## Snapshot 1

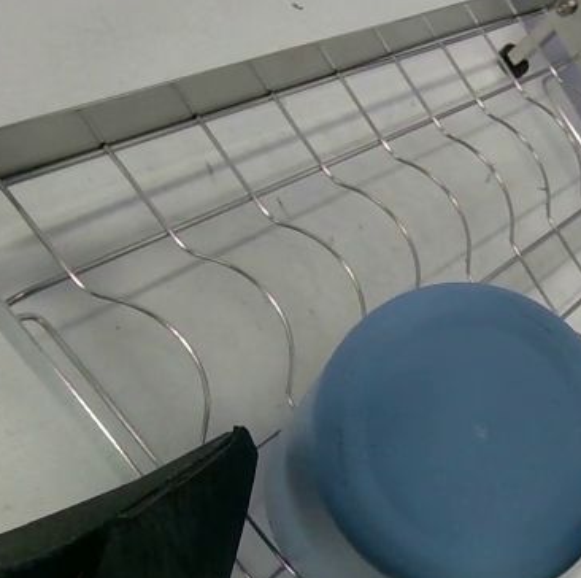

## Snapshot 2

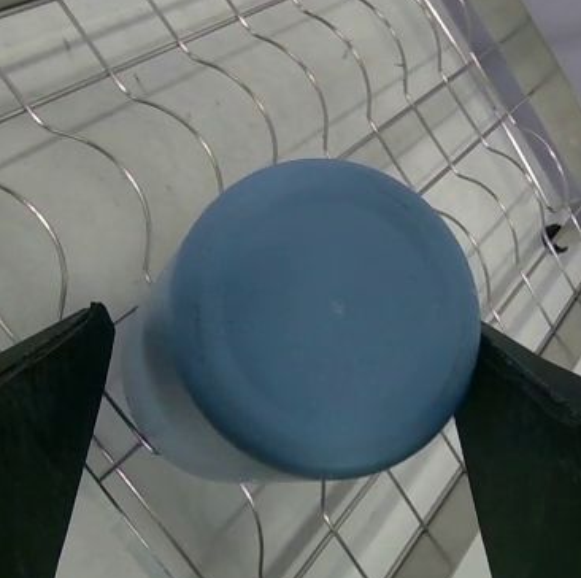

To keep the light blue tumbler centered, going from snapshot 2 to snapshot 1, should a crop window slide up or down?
down

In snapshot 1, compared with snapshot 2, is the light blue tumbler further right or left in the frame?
right

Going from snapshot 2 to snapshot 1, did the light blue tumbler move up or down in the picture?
down

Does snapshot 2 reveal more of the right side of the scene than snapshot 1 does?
yes

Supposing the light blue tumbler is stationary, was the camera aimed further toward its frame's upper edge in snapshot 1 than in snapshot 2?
yes

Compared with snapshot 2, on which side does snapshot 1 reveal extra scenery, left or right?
left

